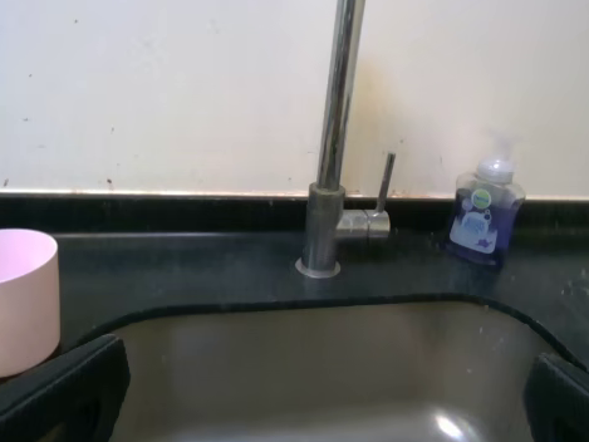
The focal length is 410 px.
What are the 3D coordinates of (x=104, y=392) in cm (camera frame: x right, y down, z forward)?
(-4.1, 3.7, 9.1)

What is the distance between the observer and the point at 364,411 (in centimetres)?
44.5

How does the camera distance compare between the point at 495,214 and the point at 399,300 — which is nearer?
the point at 399,300

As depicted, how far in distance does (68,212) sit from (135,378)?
20.9 centimetres

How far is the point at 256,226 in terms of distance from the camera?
505 mm

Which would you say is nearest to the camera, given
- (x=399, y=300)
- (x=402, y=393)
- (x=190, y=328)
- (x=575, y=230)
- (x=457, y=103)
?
(x=190, y=328)

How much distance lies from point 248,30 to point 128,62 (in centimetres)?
12.3

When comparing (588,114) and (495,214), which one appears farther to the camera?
(588,114)

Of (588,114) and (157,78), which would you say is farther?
(588,114)

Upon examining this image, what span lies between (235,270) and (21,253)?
0.596 ft

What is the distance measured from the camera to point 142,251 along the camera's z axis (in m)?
0.45

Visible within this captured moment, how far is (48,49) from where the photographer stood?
408mm

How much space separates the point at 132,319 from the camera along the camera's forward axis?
36.2 centimetres

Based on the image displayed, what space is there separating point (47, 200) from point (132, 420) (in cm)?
24.8

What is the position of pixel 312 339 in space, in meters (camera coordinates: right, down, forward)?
(0.018, 0.117, 0.406)

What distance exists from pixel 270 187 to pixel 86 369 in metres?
0.42

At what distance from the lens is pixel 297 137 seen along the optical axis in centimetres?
48.4

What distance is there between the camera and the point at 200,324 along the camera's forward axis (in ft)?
1.24

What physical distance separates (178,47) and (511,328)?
1.467 ft

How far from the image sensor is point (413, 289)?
0.43 m

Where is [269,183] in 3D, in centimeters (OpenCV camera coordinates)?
(-2.9, -4.5, 50.2)

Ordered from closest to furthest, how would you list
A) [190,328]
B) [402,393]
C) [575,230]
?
[190,328] → [402,393] → [575,230]

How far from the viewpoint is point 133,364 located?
355mm
